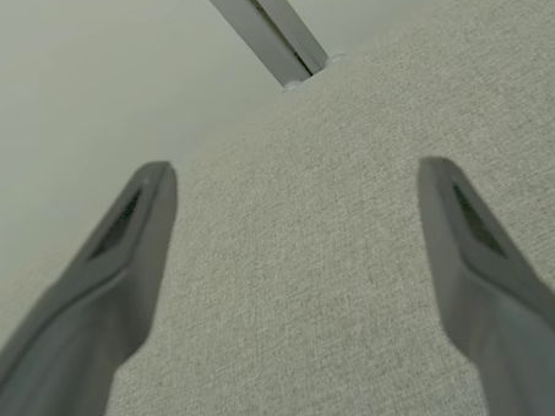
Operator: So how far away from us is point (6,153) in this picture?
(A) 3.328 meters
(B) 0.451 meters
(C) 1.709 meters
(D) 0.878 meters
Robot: D
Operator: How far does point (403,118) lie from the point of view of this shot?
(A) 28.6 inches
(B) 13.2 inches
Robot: B
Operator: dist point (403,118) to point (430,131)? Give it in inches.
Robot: 1.0 inches.
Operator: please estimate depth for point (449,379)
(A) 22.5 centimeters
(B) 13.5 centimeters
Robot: A
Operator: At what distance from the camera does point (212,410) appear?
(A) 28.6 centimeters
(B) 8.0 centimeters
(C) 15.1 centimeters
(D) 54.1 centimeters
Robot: A
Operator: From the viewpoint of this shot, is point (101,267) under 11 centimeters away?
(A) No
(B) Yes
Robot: B
